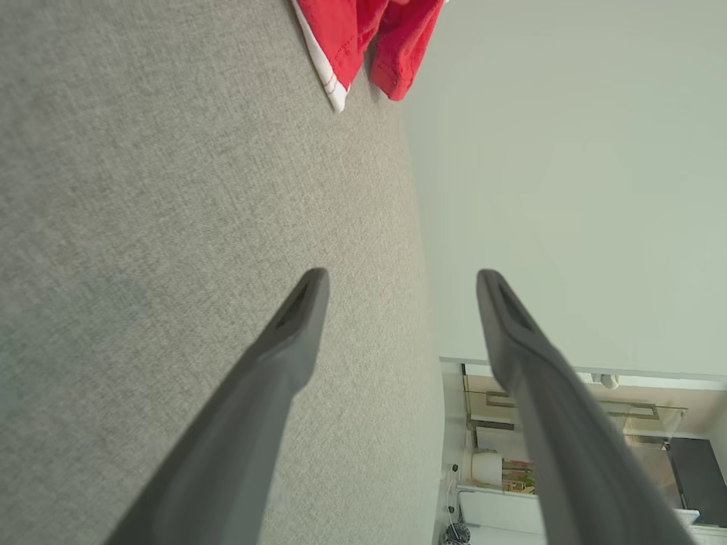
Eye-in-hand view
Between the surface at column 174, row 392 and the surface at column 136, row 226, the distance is 53 mm.
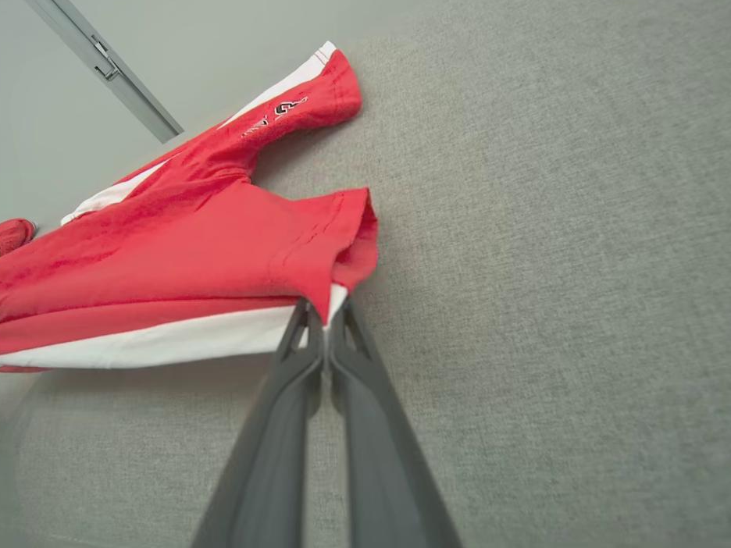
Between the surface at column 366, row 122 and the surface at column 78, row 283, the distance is 203 mm.
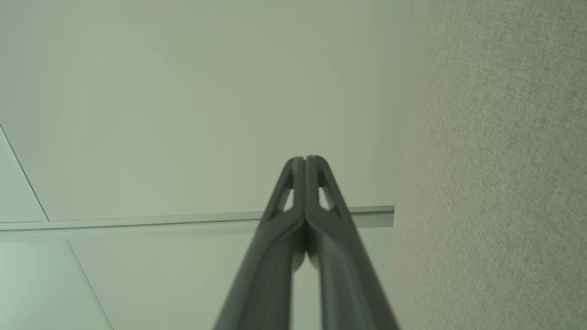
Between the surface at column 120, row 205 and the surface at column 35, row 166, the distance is 174 mm.
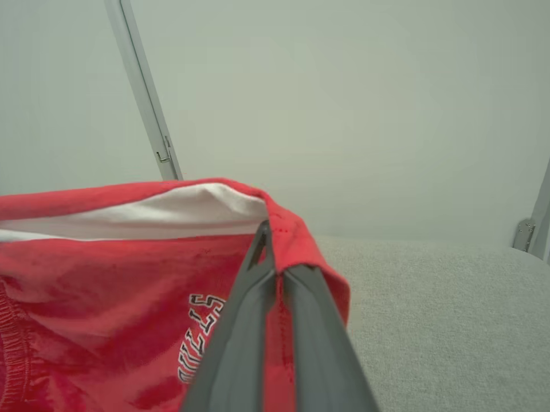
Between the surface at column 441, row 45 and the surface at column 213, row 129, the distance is 523 mm.
